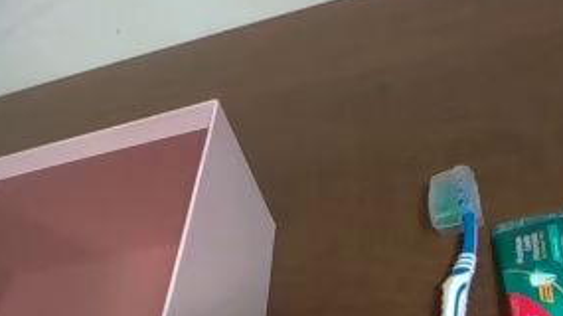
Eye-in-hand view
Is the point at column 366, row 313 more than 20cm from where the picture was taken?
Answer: yes
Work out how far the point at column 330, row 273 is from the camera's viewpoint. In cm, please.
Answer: 34.1cm
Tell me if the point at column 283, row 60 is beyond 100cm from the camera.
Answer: no
